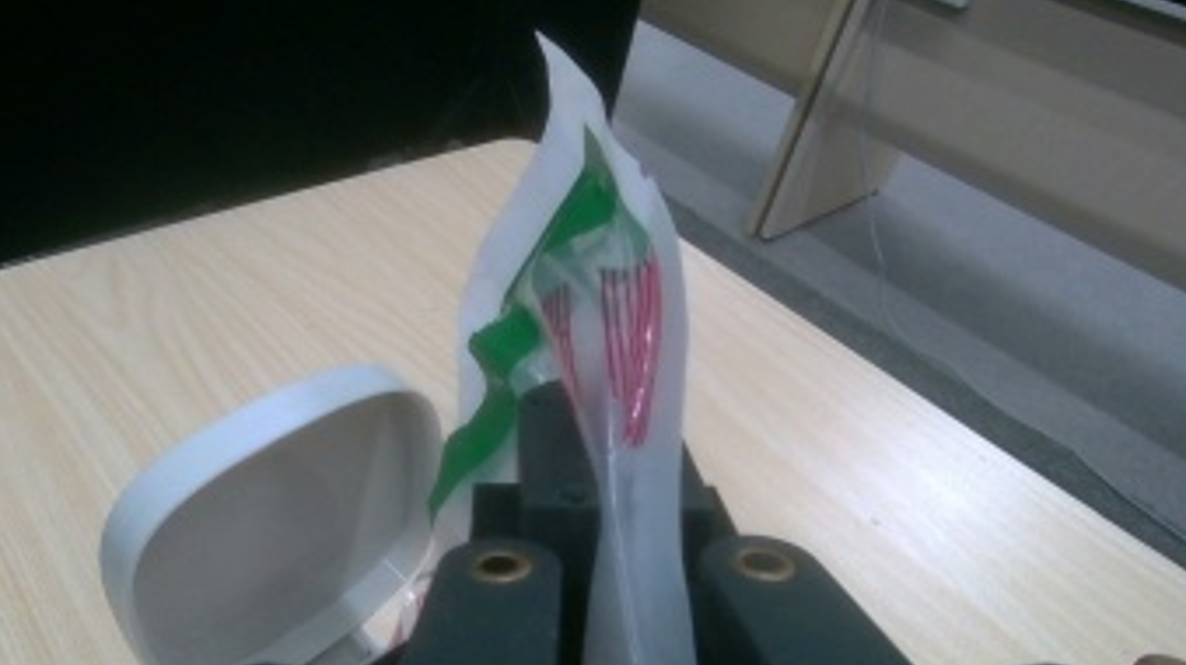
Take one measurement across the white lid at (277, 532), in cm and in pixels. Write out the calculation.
Real size ≈ 7.3 cm
Endpoints: (119, 623), (435, 442)
Apparent size = √((435 − 119)² + (623 − 442)²) = 364 px
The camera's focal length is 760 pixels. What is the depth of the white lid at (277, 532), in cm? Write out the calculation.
Depth = focal length × real size / apparent size = 760 × 7.3 / 364 = 15.2 cm
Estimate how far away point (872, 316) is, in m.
1.76
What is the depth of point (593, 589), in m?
0.08
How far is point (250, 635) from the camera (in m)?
0.17
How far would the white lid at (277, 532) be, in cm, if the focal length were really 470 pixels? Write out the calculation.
Depth = focal length × real size / apparent size = 470 × 7.3 / 364 = 9.4 cm
